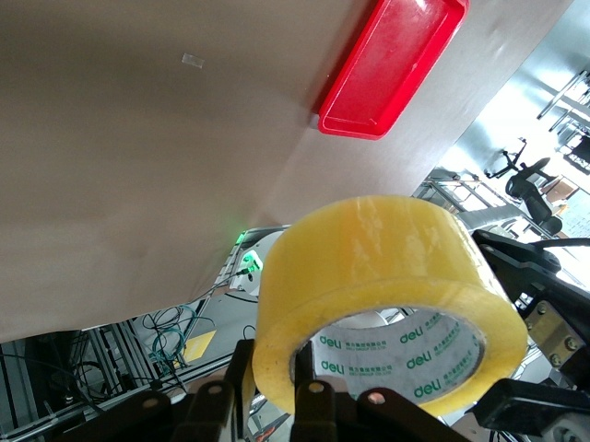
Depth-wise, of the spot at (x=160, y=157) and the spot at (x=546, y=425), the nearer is the spot at (x=546, y=425).
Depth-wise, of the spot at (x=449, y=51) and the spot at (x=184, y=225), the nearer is the spot at (x=184, y=225).
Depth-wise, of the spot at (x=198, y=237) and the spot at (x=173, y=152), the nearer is the spot at (x=173, y=152).
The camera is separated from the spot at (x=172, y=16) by 43.9cm.
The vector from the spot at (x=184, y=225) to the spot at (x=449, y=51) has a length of 74.4cm.
